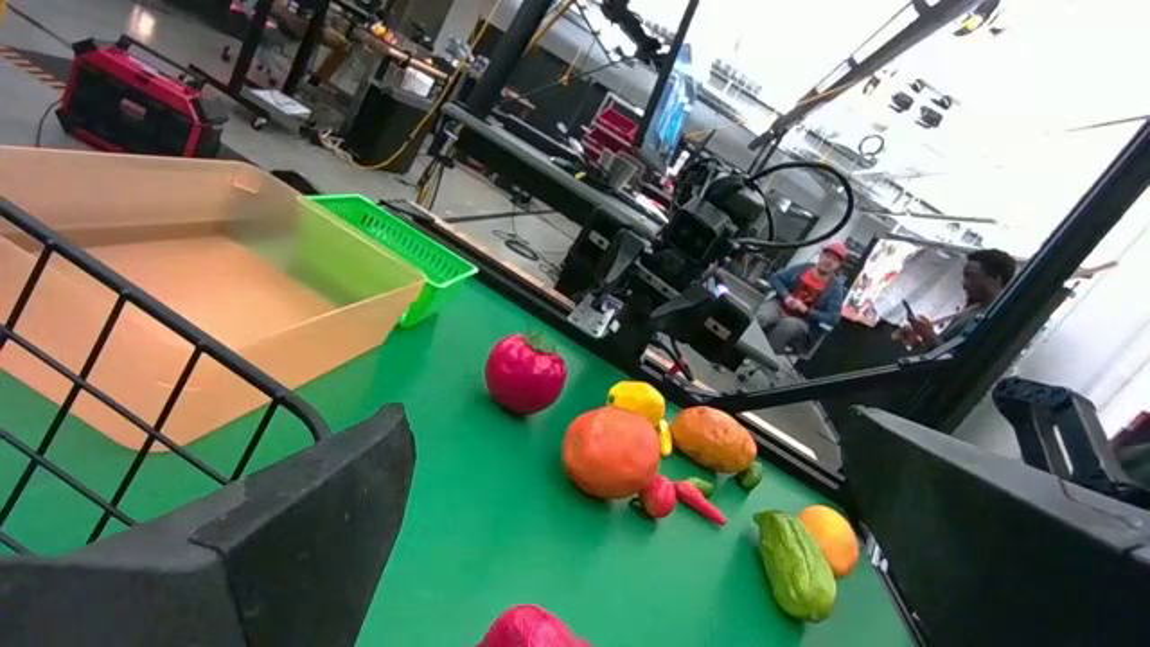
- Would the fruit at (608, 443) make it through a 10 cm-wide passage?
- Yes.
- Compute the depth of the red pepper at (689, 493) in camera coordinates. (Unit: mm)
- Approx. 533 mm.
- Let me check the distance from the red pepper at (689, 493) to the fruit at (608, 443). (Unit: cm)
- Approx. 13.9 cm.
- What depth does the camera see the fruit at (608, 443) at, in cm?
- Approx. 43.8 cm.
